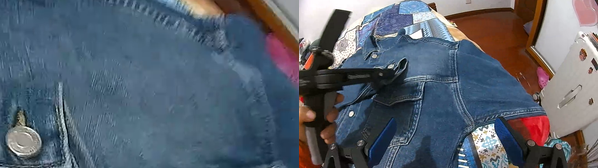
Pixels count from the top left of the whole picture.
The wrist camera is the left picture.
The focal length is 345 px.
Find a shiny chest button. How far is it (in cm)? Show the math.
Pixel: (23, 143)
Opposite edges: (10, 129), (37, 155)
Apparent size = sqrt((37 - 10)^2 + (155 - 129)^2) = 37 px
Physical size ≈ 1.8 cm
Distance = focal length * physical size / apparent size = 345 * 1.8 / 37 = 16.8 cm
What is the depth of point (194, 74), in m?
0.21
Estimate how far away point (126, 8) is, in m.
0.23
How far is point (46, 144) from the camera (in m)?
0.17
